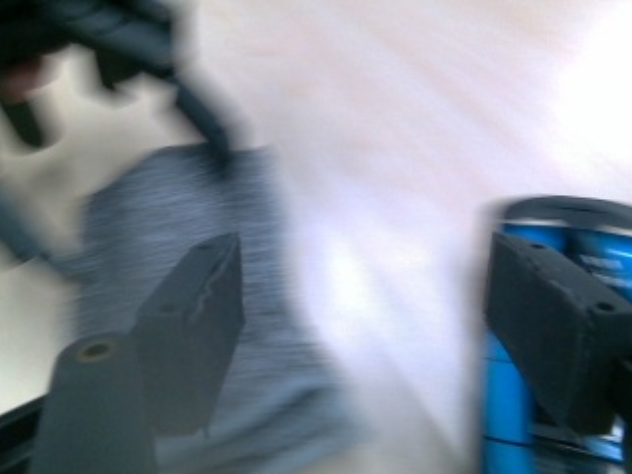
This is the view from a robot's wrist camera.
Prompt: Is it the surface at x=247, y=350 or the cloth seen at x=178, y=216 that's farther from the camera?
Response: The farther one is the cloth seen at x=178, y=216.

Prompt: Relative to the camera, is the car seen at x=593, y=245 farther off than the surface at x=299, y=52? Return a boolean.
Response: False

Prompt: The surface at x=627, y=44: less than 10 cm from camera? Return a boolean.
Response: False

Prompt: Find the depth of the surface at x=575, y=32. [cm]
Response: Roughly 28.1 cm from the viewpoint.

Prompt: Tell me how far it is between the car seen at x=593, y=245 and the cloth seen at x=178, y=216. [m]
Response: It comes to 0.160 m.

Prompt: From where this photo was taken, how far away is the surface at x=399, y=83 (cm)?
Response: Depth: 26.5 cm.

